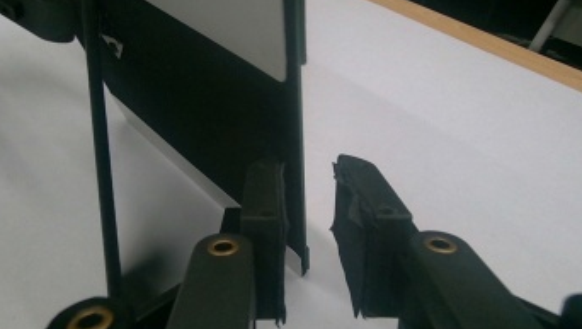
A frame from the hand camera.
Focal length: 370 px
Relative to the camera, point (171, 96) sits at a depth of 0.160 meters.
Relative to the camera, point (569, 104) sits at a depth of 0.318 meters.
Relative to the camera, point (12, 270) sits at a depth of 0.167 meters.
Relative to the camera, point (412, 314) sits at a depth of 0.072 meters.
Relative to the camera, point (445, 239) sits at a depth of 0.071 meters.
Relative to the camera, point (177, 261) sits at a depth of 0.180 meters.
